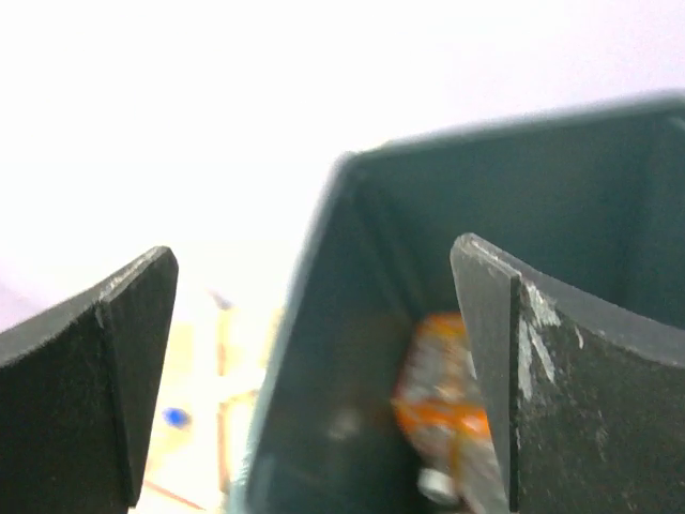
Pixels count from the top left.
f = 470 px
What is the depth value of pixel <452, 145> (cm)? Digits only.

36.5

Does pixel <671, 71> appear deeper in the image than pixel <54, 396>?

yes

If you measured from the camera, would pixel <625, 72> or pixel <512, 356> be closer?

pixel <512, 356>

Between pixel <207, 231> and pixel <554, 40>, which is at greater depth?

pixel <207, 231>

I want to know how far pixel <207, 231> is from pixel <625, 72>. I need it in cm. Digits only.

50.4

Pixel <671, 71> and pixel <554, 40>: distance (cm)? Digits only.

11.9

